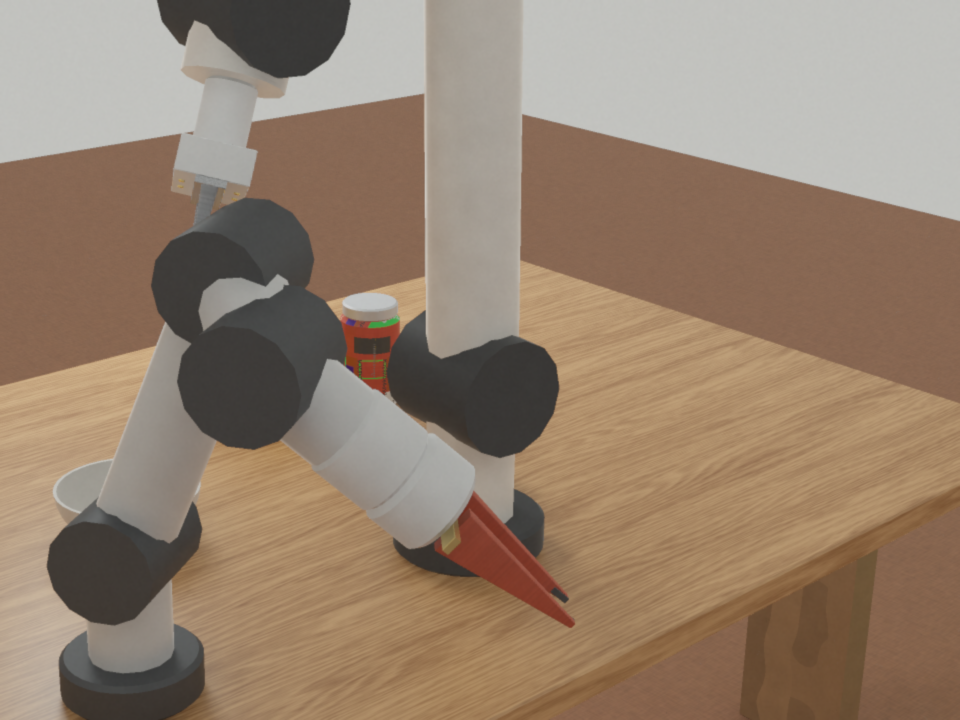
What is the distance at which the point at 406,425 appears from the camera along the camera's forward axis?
1173 millimetres

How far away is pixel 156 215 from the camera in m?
5.973

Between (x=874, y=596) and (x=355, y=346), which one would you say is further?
(x=874, y=596)

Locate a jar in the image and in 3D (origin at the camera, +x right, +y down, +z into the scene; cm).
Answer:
(370, 337), at (-12.1, -2.5, 189.5)

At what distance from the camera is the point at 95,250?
5567mm

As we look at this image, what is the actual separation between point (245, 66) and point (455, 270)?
0.278 metres

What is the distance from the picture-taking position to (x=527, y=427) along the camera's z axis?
155.0 centimetres

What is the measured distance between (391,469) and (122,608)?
27.1cm

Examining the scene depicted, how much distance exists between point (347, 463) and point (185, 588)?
1.435 ft

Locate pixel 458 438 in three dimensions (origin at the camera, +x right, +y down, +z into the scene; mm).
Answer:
(-19, 71, 1540)

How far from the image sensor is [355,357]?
190.7cm

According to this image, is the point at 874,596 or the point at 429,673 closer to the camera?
the point at 429,673

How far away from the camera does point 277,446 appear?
1.835 metres

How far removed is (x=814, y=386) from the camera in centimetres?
204.5

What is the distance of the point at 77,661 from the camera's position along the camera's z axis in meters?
1.342

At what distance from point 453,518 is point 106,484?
0.939 ft

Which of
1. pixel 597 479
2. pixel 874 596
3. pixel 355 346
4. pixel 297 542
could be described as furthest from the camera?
pixel 874 596

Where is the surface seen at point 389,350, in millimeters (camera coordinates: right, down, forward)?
(-101, -11, 1910)
